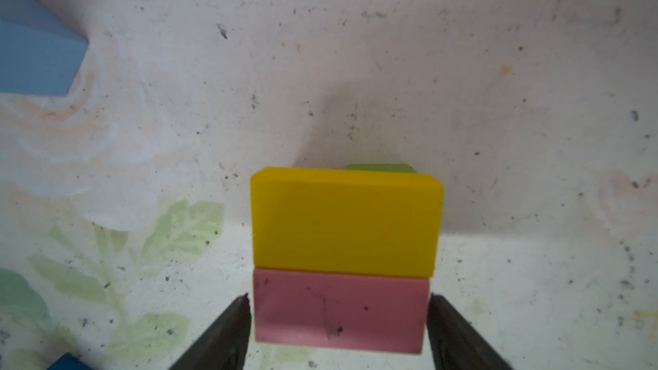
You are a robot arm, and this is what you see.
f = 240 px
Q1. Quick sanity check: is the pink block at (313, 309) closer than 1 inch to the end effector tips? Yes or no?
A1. Yes

